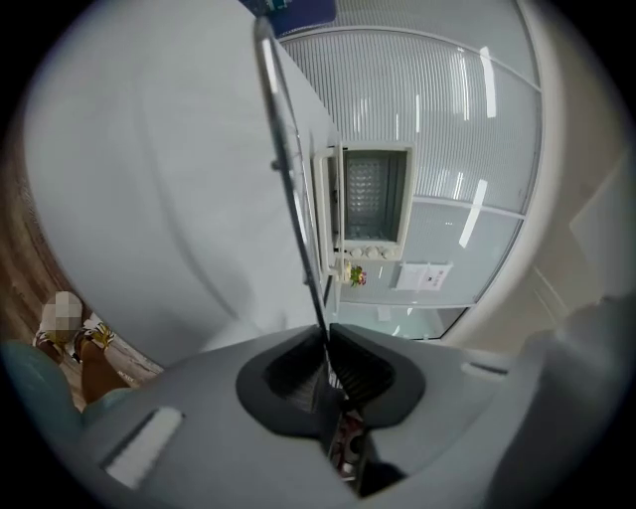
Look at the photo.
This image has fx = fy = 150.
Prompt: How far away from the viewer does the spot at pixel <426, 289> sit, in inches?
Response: 48.0 inches

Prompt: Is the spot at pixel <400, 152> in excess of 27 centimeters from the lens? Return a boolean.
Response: true

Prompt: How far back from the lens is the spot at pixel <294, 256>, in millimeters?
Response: 205 millimeters

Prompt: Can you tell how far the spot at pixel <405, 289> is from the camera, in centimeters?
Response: 127.2 centimeters

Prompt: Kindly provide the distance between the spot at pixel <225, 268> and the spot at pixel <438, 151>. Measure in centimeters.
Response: 112.4 centimeters

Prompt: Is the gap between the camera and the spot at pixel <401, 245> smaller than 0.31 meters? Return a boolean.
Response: false

